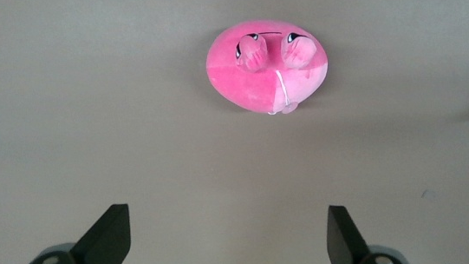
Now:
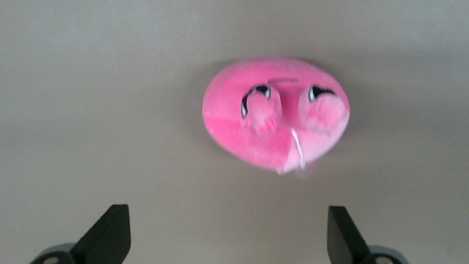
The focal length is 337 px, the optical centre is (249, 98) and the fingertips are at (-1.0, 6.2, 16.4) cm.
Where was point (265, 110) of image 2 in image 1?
[253, 47]
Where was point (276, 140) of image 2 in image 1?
[265, 80]
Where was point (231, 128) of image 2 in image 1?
[229, 74]
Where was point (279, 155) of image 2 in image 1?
[268, 94]
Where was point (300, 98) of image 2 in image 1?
[281, 43]
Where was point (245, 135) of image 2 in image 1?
[240, 78]
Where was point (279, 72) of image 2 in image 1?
[267, 27]
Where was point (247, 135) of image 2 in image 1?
[242, 78]
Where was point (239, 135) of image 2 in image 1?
[236, 79]
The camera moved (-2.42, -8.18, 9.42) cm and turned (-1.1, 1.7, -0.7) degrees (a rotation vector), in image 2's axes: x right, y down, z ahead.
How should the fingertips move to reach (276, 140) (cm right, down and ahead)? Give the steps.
Same point in image 1: (265, 80)
Lens distortion: small
With the camera's turn undone = (265, 80) rotated by (1.1, -1.7, 0.7) degrees = (255, 74)
Disparity in y = 74 - 140 = -66 px
Pixels from centre = 74 - 98 = -24 px
Depth = (focal length * move down - pixels from centre * move ahead) / disparity = (337 * (-8.18) - (-24) * 9.42) / (-66) = (-2756.66 - (-226.08)) / (-66) = -2530.58 / (-66) = 38.3 cm
Right of the camera = (x - centre x) * depth / focal length = (276 - 249) * 38.3 / 337 = 3.1 cm
Down from the camera = (y - centre y) * depth / focal length = (140 - 98) * 38.3 / 337 = 4.8 cm
From the fingertips = (right, down, depth) - fingertips = (3.1, 4.8, 38.3) - (-1.0, 6.2, 16.4) = (4.1, -1.4, 21.9) cm
Between the fingers? no
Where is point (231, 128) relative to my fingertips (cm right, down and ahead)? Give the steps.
Same point in image 1: (229, 74)
Lens distortion: small
With the camera's turn undone = (229, 74) rotated by (1.1, -1.7, 0.7) degrees = (219, 67)
Disparity in y = 67 - 128 = -61 px
Pixels from centre = 67 - 98 = -31 px
Depth = (focal length * move down - pixels from centre * move ahead) / disparity = (337 * (-8.18) - (-31) * 9.42) / (-61) = (-2756.66 - (-292.02)) / (-61) = -2464.64 / (-61) = 40.4 cm
Right of the camera = (x - centre x) * depth / focal length = (231 - 249) * 40.4 / 337 = -2.2 cm
Down from the camera = (y - centre y) * depth / focal length = (128 - 98) * 40.4 / 337 = 3.6 cm
From the fingertips = (right, down, depth) - fingertips = (-2.2, 3.6, 40.4) - (-1.0, 6.2, 16.4) = (-1.2, -2.6, 24.0) cm
Between the fingers? no
